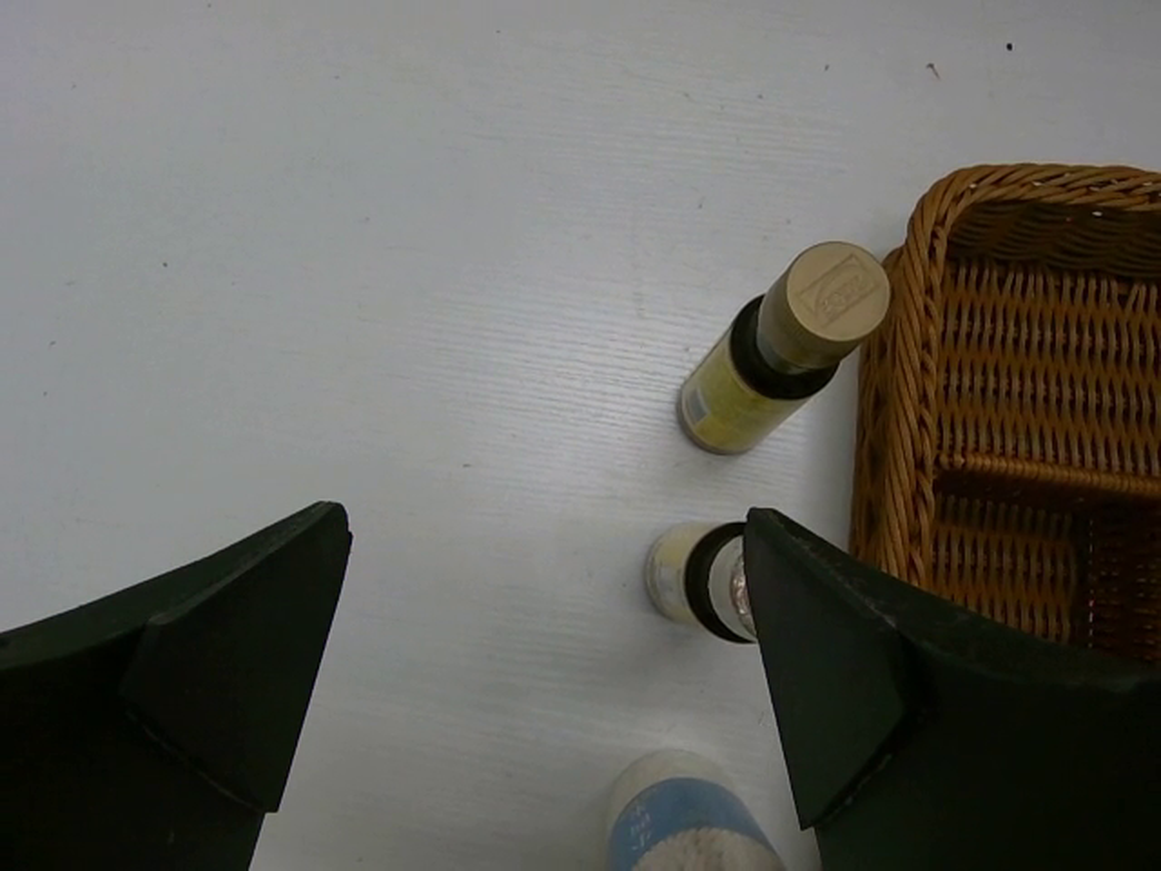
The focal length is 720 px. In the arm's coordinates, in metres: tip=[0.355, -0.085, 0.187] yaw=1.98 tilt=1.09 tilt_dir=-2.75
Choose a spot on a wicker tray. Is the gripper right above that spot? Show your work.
Wicker tray: pixel (1018, 334)
Spot straight below the gripper: (550, 558)
Offset right in the picture: about 0.218 m
Offset up in the picture: about 0.101 m
Picture right, in the arm's axes = (cos(yaw), sin(yaw)) = (cos(1.98), sin(1.98)) = (-0.398, 0.917)
Picture up, in the arm's axes = (-sin(yaw), cos(yaw)) = (-0.917, -0.398)
Move = offset right * picture right + offset up * picture up = 0.218 * (-0.398, 0.917) + 0.101 * (-0.917, -0.398) = (-0.179, 0.160) m
New position = tip + move = (0.355, -0.085) + (-0.179, 0.160) = (0.176, 0.075) m
Distance to move = sqrt((-0.179)^2 + 0.160^2) = 0.240 m
Lined up (within 0.02 m)? 0.240 >= 0.02, so no
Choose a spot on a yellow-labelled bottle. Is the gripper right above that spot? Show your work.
Yellow-labelled bottle: pixel (780, 352)
Spot straight below the gripper: (550, 558)
Offset right in the picture: about 0.067 m
Offset up in the picture: about 0.052 m
Picture right, in the arm's axes = (cos(yaw), sin(yaw)) = (cos(1.98), sin(1.98)) = (-0.398, 0.917)
Picture up, in the arm's axes = (-sin(yaw), cos(yaw)) = (-0.917, -0.398)
Move = offset right * picture right + offset up * picture up = 0.067 * (-0.398, 0.917) + 0.052 * (-0.917, -0.398) = (-0.074, 0.041) m
New position = tip + move = (0.355, -0.085) + (-0.074, 0.041) = (0.281, -0.044) m
Distance to move = sqrt((-0.074)^2 + 0.041^2) = 0.085 m
Lined up (within 0.02 m)? 0.085 >= 0.02, so no
